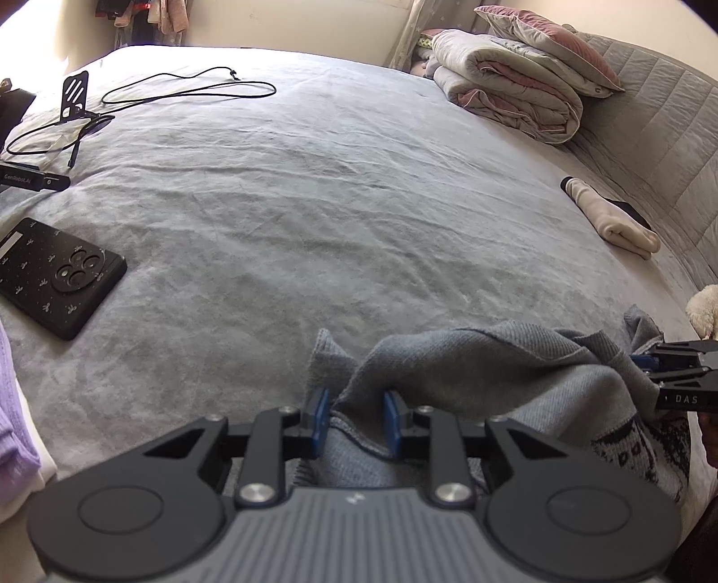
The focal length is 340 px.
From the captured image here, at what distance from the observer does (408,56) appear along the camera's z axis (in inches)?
69.78

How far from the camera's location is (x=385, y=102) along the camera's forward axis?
67.7cm

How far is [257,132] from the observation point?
0.392 meters

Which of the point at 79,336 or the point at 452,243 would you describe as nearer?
the point at 79,336

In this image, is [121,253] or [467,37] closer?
[121,253]

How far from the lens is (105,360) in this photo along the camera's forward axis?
6.12 inches

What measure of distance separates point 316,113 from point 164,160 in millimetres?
300

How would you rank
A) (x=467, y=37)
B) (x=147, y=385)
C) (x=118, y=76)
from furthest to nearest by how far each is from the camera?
(x=467, y=37) > (x=118, y=76) > (x=147, y=385)

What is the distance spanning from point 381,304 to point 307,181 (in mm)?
175

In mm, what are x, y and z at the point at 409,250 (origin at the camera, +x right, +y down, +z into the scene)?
(47, -56, 280)

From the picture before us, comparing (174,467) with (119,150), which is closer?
(174,467)

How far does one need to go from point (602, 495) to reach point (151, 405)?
0.187 metres

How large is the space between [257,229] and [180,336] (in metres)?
0.115

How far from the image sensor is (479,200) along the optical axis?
0.401m

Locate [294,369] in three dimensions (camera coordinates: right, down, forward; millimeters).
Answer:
(-34, 30, 185)

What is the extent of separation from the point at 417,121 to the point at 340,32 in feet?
6.412

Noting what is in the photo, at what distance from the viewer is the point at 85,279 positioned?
0.177m

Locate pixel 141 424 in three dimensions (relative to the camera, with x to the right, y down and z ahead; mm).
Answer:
(-109, 55, 141)

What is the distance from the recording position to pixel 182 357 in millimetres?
170

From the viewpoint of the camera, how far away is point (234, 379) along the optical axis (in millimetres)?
171

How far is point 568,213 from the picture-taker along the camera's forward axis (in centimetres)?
49.8

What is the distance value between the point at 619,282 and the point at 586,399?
0.384 metres

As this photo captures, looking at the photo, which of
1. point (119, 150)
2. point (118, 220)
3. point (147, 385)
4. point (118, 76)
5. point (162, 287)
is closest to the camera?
point (147, 385)
